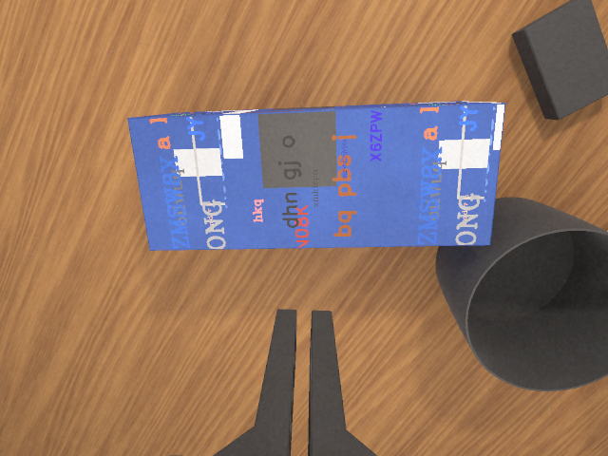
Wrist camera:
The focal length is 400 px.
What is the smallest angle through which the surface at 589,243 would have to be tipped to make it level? 88°
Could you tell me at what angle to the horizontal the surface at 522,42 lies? 90°
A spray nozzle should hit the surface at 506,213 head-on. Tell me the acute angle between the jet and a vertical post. 88°
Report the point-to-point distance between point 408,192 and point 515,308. 17.4 centimetres
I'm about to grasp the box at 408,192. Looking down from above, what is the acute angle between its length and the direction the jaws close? 4°
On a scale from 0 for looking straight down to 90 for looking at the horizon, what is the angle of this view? 18°
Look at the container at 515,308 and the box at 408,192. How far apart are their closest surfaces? 0.7 centimetres
